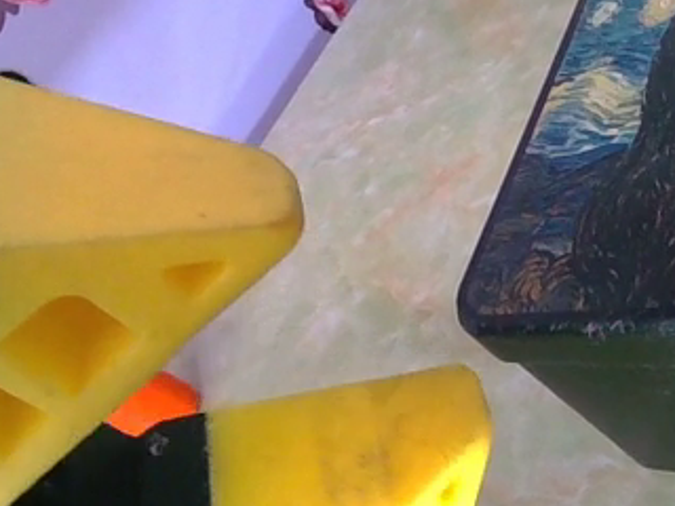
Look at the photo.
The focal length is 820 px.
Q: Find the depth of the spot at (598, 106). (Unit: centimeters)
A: 20.9cm
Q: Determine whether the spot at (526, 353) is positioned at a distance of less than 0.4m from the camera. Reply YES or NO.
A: YES
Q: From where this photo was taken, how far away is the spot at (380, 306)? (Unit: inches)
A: 15.5in
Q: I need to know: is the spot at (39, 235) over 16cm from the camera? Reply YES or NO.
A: NO
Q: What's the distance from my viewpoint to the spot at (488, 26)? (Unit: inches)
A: 19.0in
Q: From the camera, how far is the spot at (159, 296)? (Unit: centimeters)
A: 9.0cm
